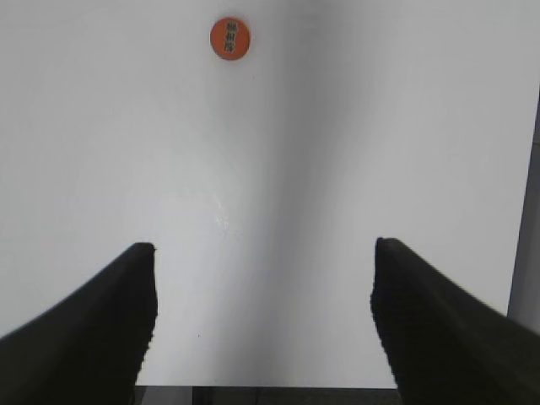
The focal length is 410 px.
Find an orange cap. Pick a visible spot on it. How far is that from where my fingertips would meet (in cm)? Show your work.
Where the fingertips would meet: at (267, 274), depth ≈ 12.1 cm
Orange cap: at (229, 35), depth ≈ 28.7 cm
Forward = object depth - fingertip depth = 28.7 - 12.1 = 16.6 cm
Right of the fingertips ≈ -2.8 cm
Down from the fingertips ≈ -13.0 cm
Straight-line distance = √(forward² + right² + down²) = √(16.6² + (-2.8)² + (-13.0)²) = 21.3 cm
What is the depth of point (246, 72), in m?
0.30
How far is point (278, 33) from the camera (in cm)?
30.0
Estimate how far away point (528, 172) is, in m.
0.34
